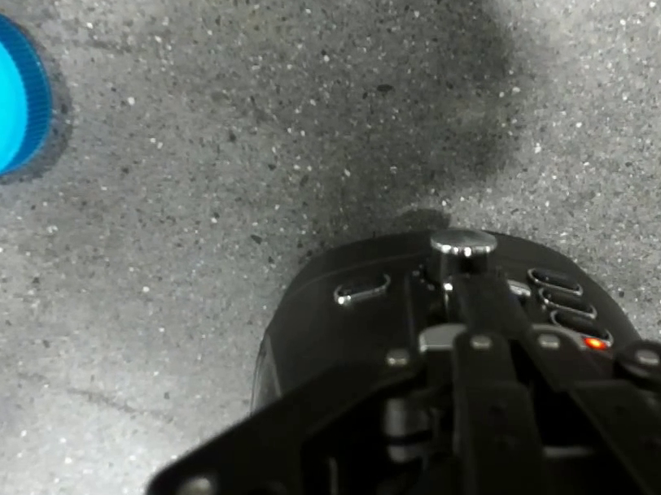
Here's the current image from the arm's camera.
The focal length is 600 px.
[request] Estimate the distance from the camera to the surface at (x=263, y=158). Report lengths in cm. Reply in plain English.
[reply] The surface at (x=263, y=158) has a depth from the camera of 25.9 centimeters.
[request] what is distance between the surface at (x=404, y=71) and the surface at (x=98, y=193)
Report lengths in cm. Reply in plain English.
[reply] The actual distance between the surface at (x=404, y=71) and the surface at (x=98, y=193) is close to 14.1 centimeters.
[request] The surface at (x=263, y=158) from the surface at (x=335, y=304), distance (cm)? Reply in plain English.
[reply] In the real scene, the surface at (x=263, y=158) and the surface at (x=335, y=304) are separated by 8.4 centimeters, point to point.
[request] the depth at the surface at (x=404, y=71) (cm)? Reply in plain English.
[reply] Seen from the camera, the surface at (x=404, y=71) lies at a depth of 24.6 centimeters.
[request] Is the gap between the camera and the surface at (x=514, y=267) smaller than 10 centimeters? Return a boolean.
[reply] False
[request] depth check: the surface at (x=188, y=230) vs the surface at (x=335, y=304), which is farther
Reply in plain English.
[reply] Measured from the camera, the farther of the surface at (x=188, y=230) and the surface at (x=335, y=304) is the surface at (x=188, y=230).
